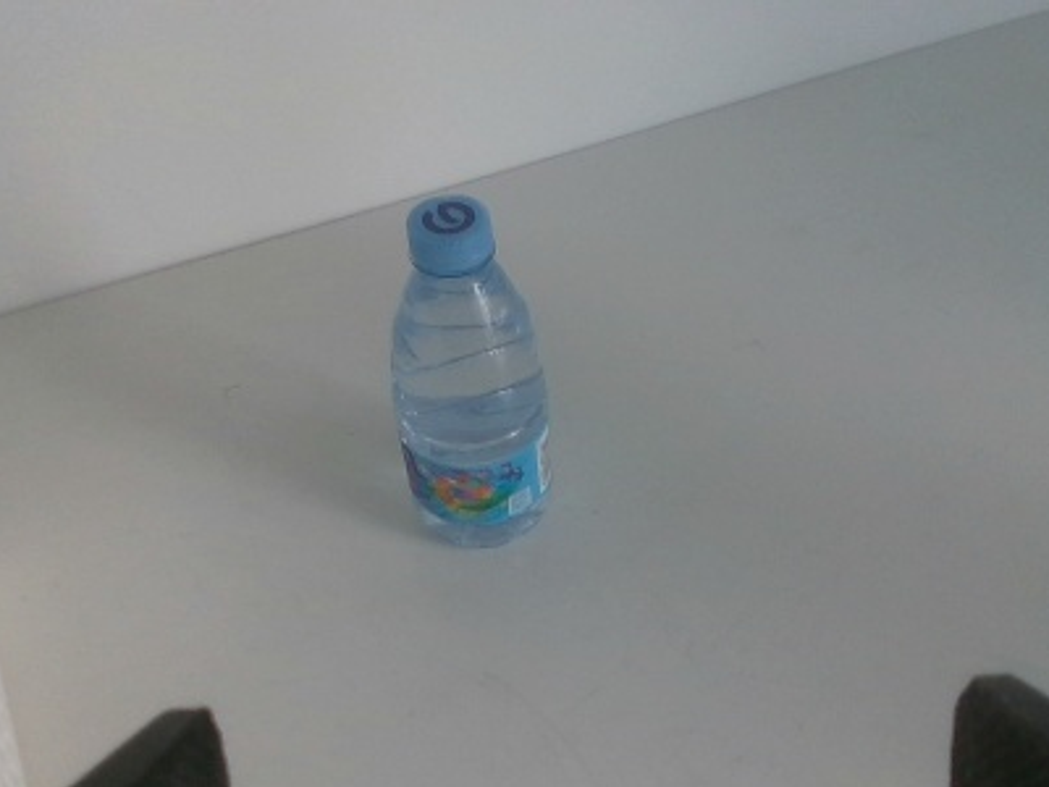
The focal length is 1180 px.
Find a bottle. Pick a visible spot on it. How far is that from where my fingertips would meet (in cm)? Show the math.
Where the fingertips would meet: pixel (614, 762), depth ≈ 11.9 cm
Bottle: pixel (468, 376), depth ≈ 45.9 cm
Forward = object depth - fingertip depth = 45.9 - 11.9 = 34.0 cm
Right of the fingertips ≈ -4.6 cm
Down from the fingertips ≈ -6.8 cm
Total distance = sqrt(forward^2 + right^2 + down^2) = sqrt(34.0^2 + (-4.6)^2 + (-6.8)^2) = 35.0 cm
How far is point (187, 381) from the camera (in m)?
0.610
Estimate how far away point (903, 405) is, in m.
0.573
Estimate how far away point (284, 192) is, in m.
0.675
